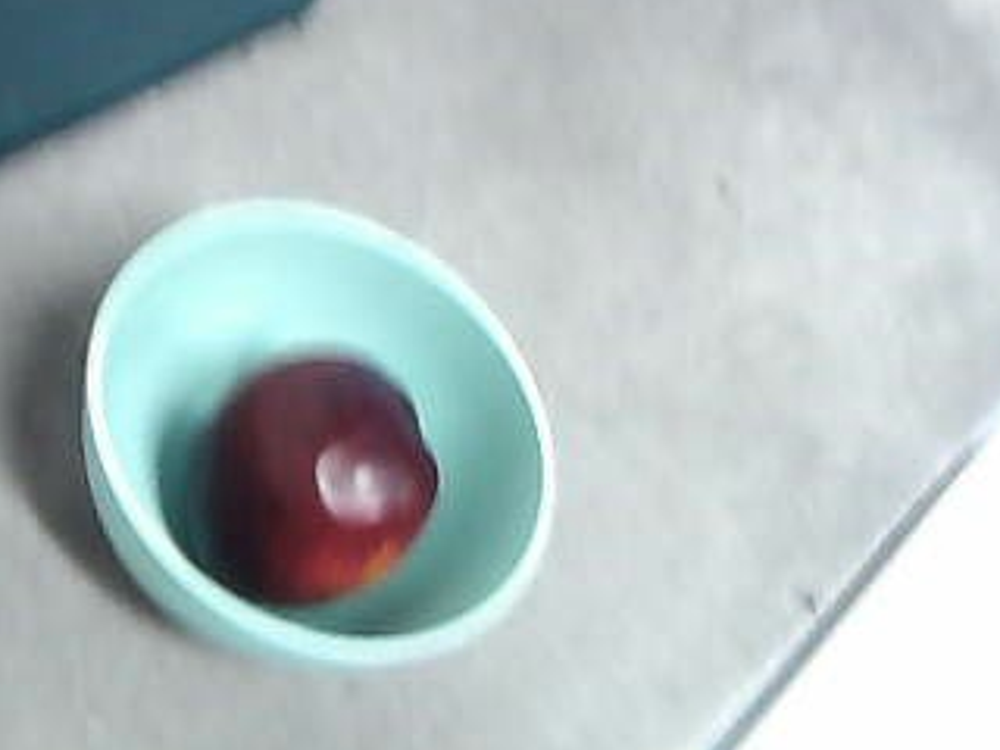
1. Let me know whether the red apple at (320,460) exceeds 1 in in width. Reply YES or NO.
YES
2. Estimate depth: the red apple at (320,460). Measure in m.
Maybe 0.329 m.
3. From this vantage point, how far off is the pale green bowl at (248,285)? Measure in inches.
I'd say 14.6 in.
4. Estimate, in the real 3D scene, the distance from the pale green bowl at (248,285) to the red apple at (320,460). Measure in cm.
Just about 6.8 cm.
